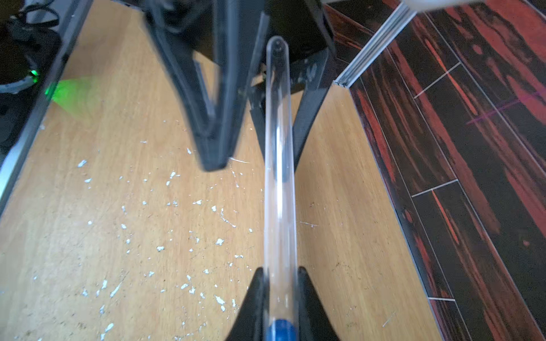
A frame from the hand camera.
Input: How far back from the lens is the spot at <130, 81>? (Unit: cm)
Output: Approx. 34.4 cm
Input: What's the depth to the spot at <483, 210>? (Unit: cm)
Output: Approx. 38.7 cm
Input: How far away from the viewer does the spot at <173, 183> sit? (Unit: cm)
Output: Approx. 30.3 cm
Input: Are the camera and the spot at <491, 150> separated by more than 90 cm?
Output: No
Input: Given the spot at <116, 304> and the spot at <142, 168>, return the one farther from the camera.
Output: The spot at <142, 168>
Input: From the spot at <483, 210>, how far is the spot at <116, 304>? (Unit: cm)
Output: Approx. 63.1 cm
